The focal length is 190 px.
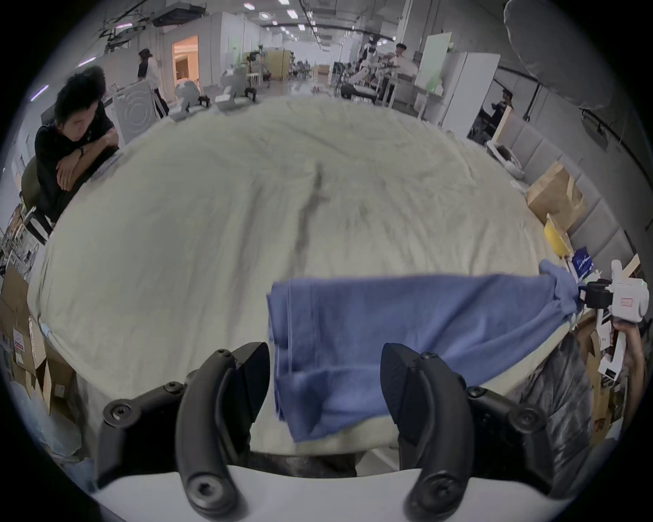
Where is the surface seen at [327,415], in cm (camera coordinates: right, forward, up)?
(0.1, 12.0, -12.0)

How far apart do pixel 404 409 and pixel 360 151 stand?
40.6 cm

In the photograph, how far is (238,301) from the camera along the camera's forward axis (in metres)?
0.16

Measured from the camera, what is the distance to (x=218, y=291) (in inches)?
6.22

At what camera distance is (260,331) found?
0.15 m

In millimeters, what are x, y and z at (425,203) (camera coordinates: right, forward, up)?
(163, 281, 96)

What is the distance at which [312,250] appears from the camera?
7.75 inches

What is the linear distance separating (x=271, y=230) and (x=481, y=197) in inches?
18.98

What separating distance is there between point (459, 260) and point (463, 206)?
157 mm

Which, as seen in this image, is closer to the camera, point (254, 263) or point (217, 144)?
point (254, 263)

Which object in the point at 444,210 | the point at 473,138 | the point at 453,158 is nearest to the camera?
the point at 444,210

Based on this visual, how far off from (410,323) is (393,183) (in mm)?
236

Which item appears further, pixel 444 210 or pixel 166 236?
pixel 444 210

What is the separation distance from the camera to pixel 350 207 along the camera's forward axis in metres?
0.24

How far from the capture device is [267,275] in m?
0.17

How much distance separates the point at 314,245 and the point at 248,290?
8.0cm

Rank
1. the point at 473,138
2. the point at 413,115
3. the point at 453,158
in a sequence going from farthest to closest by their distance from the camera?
1. the point at 413,115
2. the point at 473,138
3. the point at 453,158

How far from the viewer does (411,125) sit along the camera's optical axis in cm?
61.6

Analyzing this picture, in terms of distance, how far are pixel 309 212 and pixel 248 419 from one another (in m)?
0.21

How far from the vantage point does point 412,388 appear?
0.06m

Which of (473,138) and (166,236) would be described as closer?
(166,236)

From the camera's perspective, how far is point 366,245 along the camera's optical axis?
21.1 cm

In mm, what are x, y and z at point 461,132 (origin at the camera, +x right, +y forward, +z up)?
(1987, 1959, 1924)
